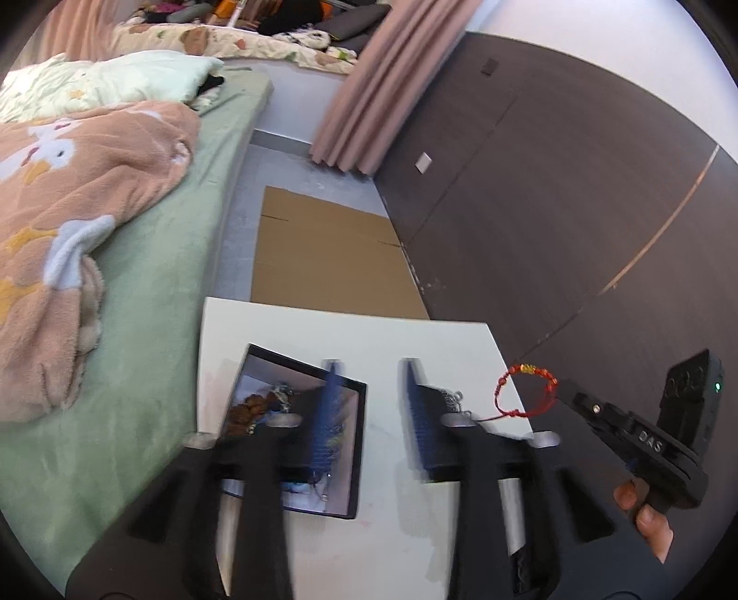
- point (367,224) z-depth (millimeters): 1397
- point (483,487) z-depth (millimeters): 53
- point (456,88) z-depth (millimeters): 1118
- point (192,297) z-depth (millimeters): 272
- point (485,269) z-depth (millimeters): 934
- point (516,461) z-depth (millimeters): 64
